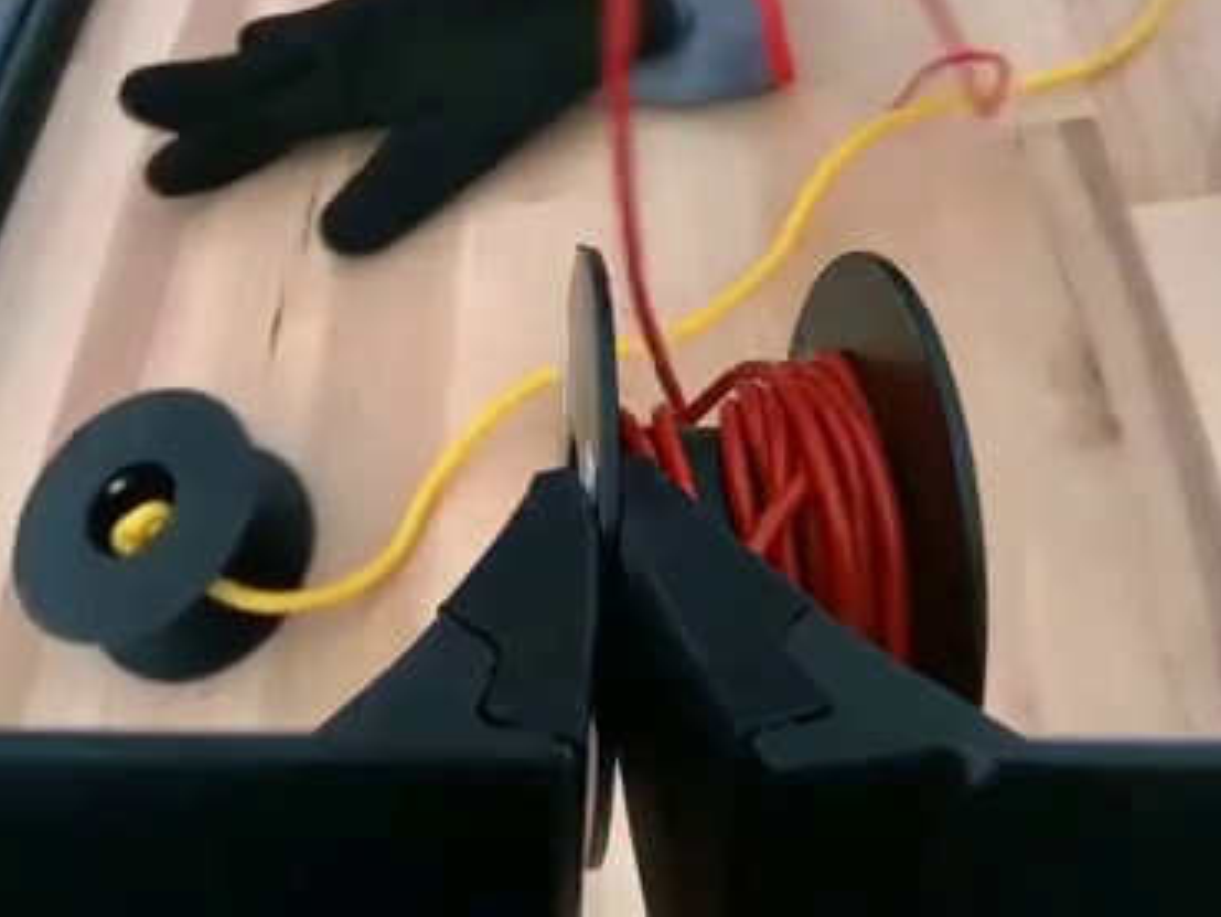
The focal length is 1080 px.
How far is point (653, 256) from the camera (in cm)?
30.1
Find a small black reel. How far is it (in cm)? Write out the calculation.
Location: (170, 508)
Edge pixels: (60, 448), (262, 639)
Size in the image = √((262 − 60)² + (639 − 448)²) = 278 px
Real size ≈ 7.2 cm
Depth = focal length × real size ÷ size in the image = 1080 × 7.2 ÷ 278 = 28.0 cm
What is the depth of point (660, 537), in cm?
8.6
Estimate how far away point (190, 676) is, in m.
0.27
